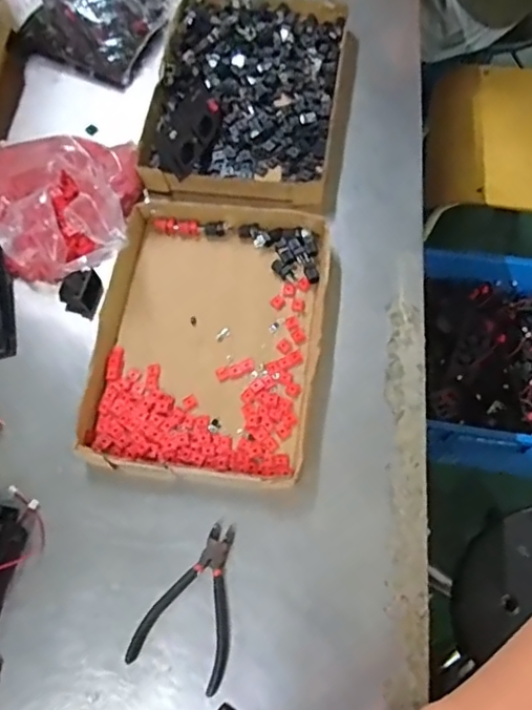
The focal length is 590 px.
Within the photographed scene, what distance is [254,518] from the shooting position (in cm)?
57.9

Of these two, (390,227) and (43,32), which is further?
(43,32)

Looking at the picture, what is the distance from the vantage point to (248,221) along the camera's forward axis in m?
0.716

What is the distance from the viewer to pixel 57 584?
57.8 centimetres

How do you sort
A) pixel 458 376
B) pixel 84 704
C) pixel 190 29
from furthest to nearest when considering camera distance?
pixel 458 376
pixel 190 29
pixel 84 704

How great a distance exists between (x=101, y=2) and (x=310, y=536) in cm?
74.7

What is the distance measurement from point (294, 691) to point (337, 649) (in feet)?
0.174

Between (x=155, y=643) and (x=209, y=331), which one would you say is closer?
(x=155, y=643)

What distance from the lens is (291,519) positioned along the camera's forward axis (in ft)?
1.897

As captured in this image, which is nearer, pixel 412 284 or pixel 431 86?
pixel 412 284

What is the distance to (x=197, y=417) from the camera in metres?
0.626

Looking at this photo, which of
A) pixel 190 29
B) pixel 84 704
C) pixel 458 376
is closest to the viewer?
pixel 84 704

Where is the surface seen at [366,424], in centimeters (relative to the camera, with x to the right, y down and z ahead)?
(10.7, 7.5, 63.0)

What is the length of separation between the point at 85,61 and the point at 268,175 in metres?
0.325

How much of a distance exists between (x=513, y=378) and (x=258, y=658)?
90.5 cm

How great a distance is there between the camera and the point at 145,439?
2.025 feet

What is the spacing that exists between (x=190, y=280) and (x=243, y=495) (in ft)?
0.854

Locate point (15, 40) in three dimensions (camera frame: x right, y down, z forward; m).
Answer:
(-0.353, -0.441, 0.859)

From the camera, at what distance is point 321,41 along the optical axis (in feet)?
2.728

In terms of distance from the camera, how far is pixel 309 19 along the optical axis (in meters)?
0.846

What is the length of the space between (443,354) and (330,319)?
703 mm

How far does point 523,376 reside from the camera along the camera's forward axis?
1243 mm

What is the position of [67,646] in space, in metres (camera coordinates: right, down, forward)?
(-0.189, 0.277, 0.550)
